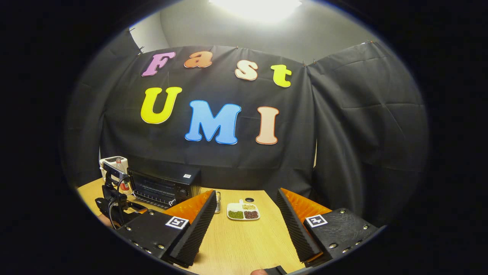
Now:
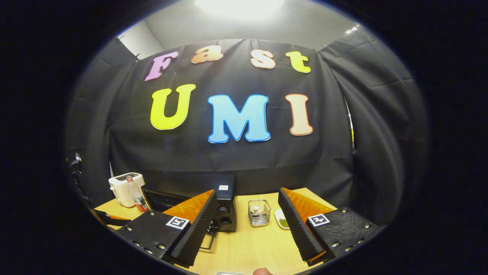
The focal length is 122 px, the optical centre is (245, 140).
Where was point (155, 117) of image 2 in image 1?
[145, 111]
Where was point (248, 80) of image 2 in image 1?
[227, 89]
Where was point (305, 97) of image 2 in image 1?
[276, 111]
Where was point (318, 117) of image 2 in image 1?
[285, 130]
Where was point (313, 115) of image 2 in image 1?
[280, 128]
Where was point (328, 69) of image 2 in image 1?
[309, 85]
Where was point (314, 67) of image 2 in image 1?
[295, 82]
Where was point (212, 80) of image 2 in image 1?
[197, 85]
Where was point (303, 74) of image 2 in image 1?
[281, 88]
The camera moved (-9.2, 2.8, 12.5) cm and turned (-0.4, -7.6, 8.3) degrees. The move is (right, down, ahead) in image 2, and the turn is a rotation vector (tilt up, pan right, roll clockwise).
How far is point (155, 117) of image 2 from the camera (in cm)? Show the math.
In image 1: (145, 111)
Lens distortion: too large to triangulate
Estimated depth: about 62.5 cm
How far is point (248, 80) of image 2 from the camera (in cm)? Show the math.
In image 1: (227, 89)
Lens distortion: too large to triangulate
Estimated depth: about 67.9 cm
